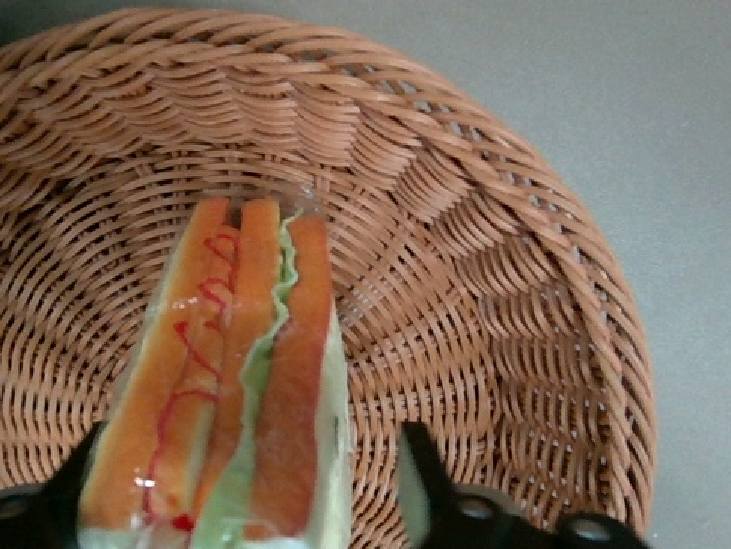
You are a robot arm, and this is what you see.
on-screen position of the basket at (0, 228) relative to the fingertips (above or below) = above
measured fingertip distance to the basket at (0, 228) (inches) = 5.3
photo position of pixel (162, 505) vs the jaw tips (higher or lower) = lower
